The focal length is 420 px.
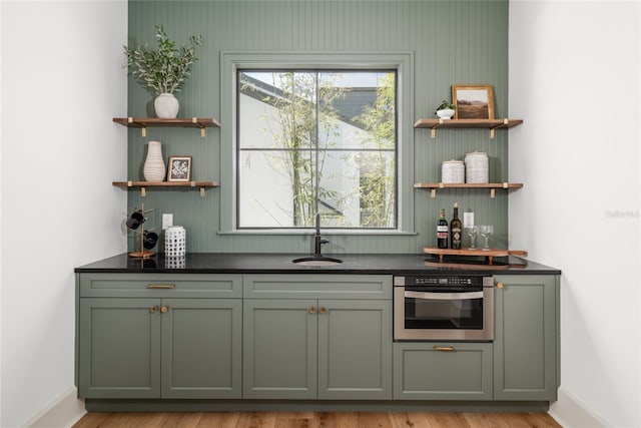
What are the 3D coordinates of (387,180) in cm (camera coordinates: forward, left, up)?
(356, -56, 28)

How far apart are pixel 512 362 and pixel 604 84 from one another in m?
1.64

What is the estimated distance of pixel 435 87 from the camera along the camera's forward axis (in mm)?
3254

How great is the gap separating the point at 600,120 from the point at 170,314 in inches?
104

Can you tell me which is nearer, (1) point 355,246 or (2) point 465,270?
(2) point 465,270

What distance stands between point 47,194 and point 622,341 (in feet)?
10.0

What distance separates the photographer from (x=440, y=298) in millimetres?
2561

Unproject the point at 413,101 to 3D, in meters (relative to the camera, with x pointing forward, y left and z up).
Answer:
(3.24, -0.71, 0.86)

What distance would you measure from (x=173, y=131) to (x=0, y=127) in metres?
1.38

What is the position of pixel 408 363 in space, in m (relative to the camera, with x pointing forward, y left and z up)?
(2.60, -0.54, -0.92)

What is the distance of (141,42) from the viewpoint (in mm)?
3254

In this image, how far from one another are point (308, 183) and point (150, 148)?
1.26m

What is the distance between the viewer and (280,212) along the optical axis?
12.1 ft

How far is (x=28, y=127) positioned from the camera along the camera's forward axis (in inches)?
85.1

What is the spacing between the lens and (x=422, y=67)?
10.7 ft

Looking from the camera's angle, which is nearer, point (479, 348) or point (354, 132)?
point (479, 348)

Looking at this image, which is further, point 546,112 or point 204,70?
point 204,70

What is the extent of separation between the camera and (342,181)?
3.69 meters

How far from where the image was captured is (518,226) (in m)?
3.12

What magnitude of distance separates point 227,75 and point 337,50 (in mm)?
859

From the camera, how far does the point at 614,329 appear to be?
6.87 ft
